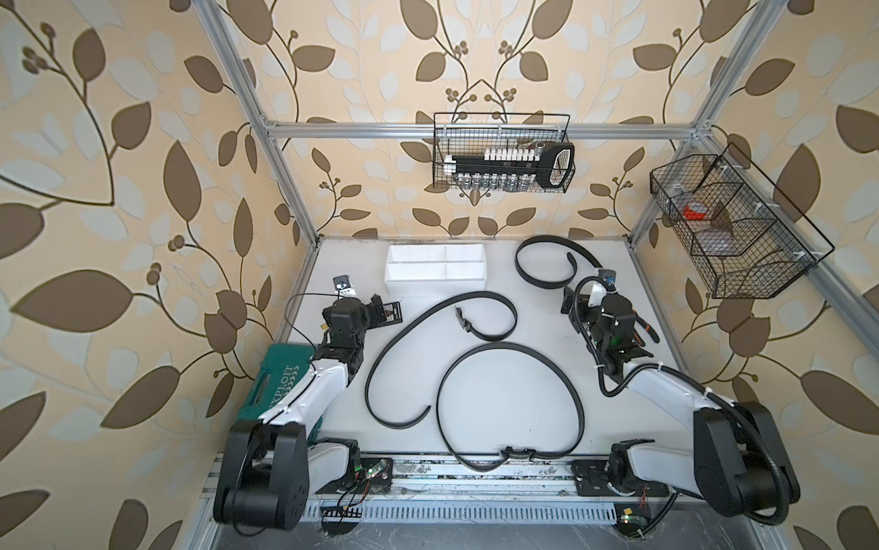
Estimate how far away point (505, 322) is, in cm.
100.5
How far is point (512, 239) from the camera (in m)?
1.233
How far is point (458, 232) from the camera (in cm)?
125.1
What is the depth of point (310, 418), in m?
0.493
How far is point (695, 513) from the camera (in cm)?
71.2
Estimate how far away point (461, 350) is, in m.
0.946
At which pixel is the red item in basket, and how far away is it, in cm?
(698, 216), 83.3 cm
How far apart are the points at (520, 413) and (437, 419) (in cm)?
20.9
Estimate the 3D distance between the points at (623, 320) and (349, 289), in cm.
58.1
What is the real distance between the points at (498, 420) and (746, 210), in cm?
74.7
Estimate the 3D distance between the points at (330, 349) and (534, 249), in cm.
79.3
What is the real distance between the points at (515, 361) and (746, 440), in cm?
52.3
